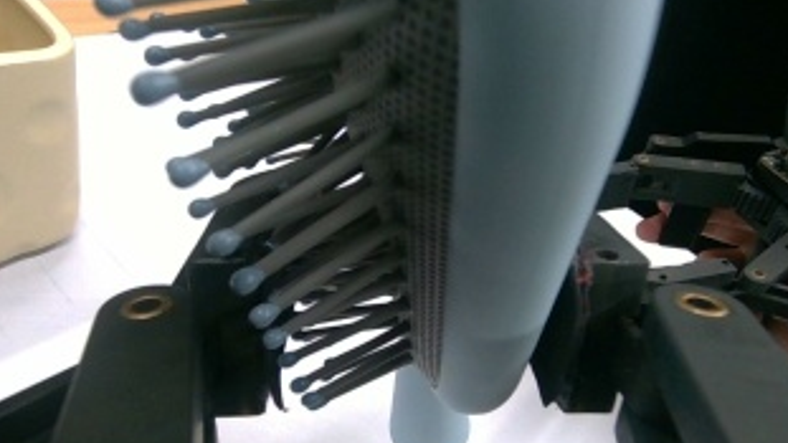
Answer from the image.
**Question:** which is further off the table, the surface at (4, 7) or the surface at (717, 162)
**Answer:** The surface at (717, 162)

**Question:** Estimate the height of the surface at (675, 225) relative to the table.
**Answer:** 0.109 m

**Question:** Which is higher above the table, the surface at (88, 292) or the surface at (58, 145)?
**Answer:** The surface at (58, 145)

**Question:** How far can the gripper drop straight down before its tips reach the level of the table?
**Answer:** 0.166 m

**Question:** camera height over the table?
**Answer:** 0.232 m

